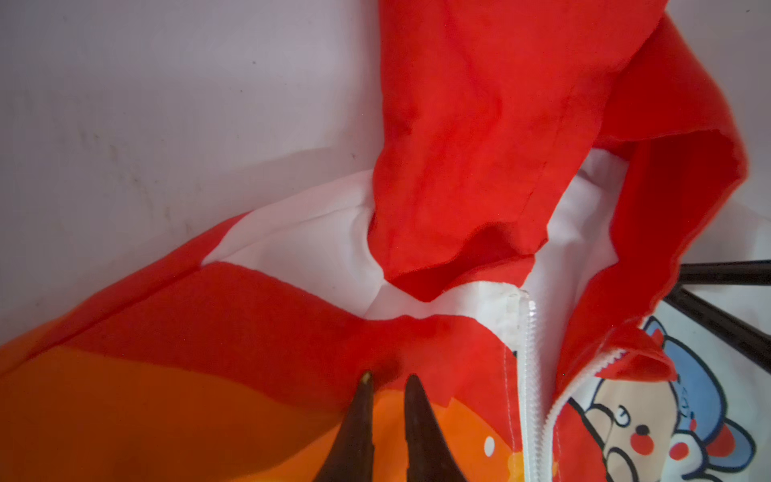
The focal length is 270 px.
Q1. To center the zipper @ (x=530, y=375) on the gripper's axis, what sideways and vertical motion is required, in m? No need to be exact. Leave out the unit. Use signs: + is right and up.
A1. 0.08, -0.04

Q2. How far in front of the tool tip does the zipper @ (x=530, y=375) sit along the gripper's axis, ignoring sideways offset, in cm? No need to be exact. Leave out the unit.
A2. 4

